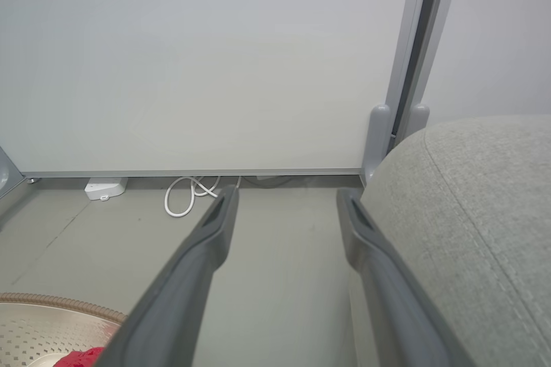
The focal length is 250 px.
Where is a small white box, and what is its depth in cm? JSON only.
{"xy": [105, 188], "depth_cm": 67.0}
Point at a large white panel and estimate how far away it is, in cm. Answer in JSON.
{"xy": [184, 86], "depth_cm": 50.1}
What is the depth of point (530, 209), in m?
0.137
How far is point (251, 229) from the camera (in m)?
0.582
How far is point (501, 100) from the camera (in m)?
0.503
